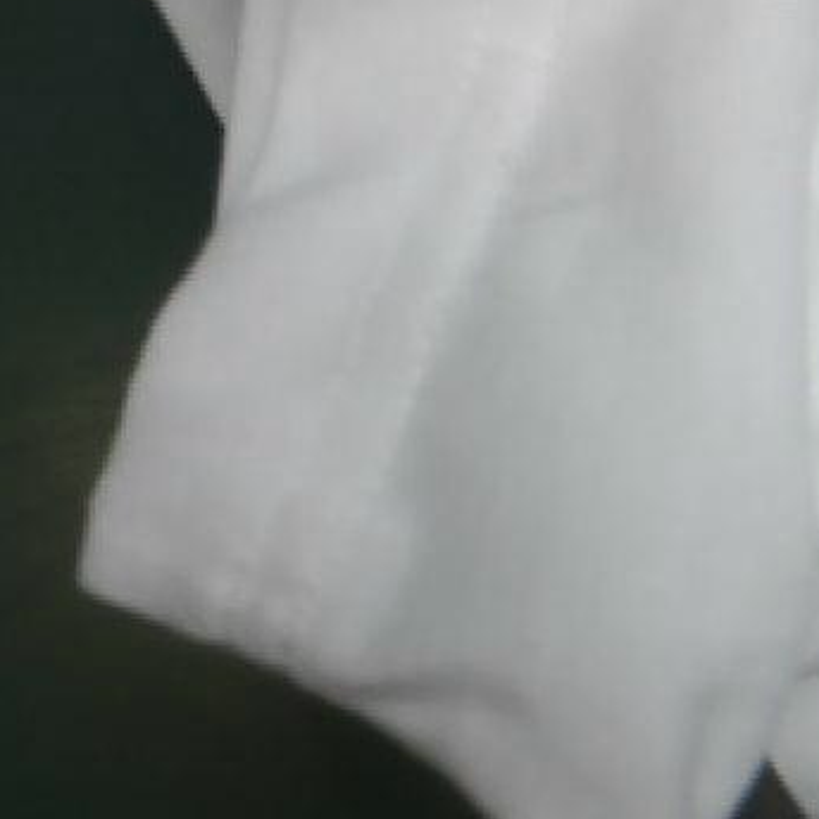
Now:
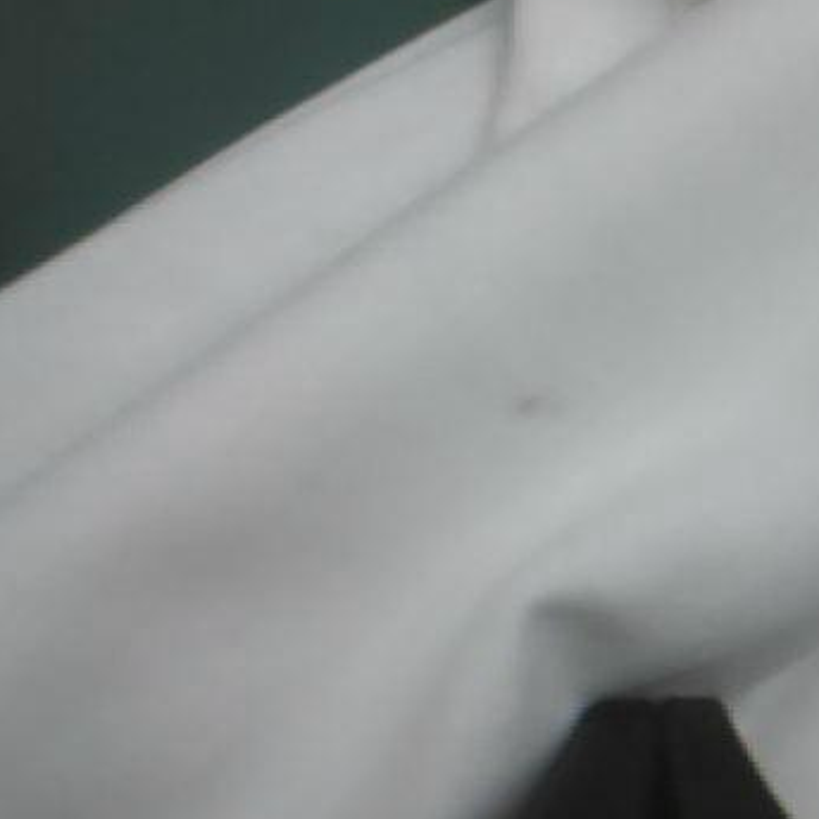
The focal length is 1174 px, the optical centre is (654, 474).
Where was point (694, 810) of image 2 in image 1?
on the gripper
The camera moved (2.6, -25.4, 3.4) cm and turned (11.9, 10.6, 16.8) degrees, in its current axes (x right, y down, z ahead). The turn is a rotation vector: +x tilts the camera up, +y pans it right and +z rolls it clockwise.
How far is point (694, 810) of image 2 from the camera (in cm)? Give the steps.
In image 1: it moves with the camera, so can't triangulate
Estimated depth ≈ 9.2 cm
